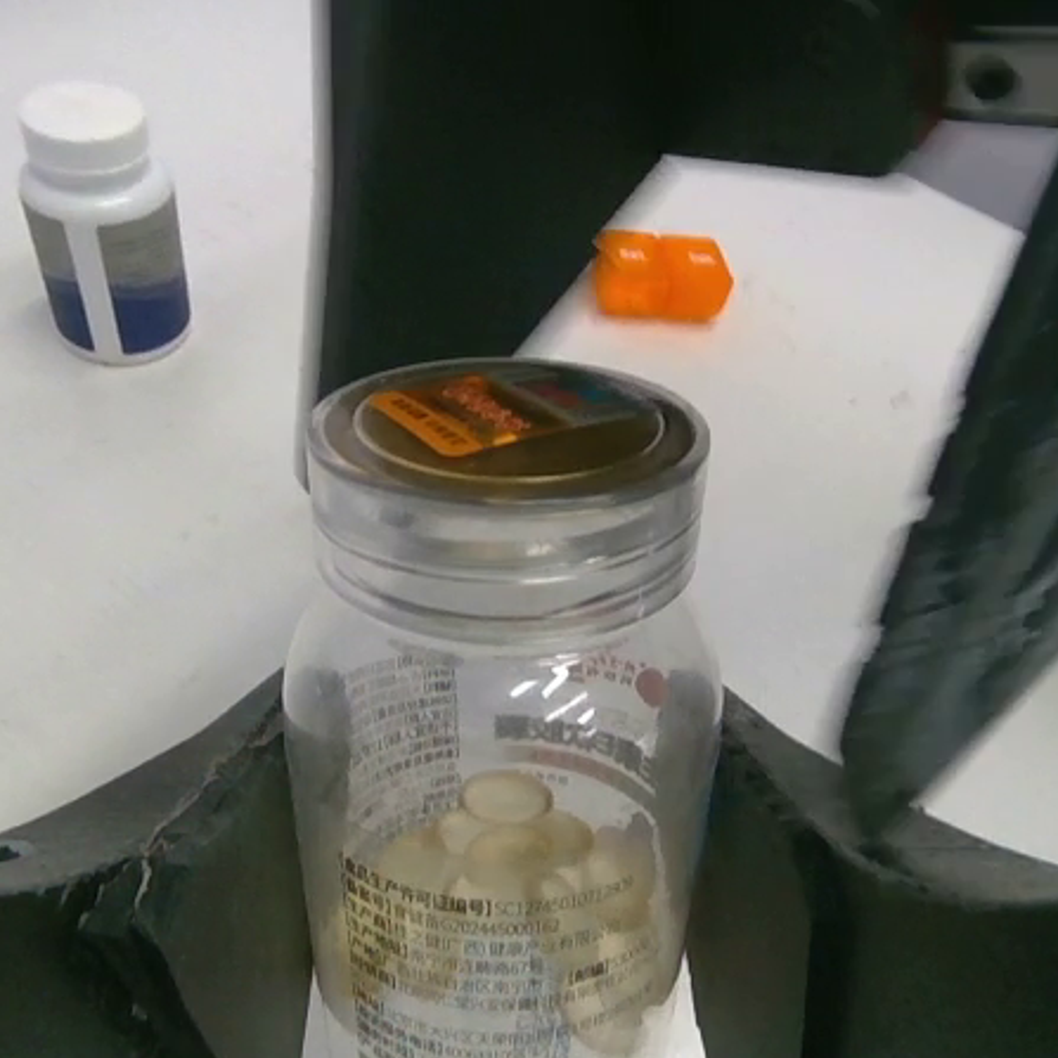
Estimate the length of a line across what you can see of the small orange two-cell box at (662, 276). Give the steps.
Physical size ≈ 3.8 cm
Edge pixels: (659, 320), (665, 235)
Size in pixels = √((665 - 659)² + (320 - 235)²) = 85 px
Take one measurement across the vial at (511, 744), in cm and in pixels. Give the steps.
Physical size ≈ 4.8 cm
Edge pixels: (287, 744), (715, 744)
Size in pixels = 715 - 287 = 428 px
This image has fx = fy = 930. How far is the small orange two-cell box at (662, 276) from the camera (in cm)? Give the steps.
Depth = focal length · physical size / size in pixels = 930 · 3.8 / 85 = 41.6 cm
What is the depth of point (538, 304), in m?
0.126
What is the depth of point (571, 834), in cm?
9.6
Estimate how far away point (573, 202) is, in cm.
12.4
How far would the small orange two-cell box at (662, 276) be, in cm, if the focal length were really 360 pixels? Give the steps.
Depth = focal length · physical size / size in pixels = 360 · 3.8 / 85 = 16.1 cm
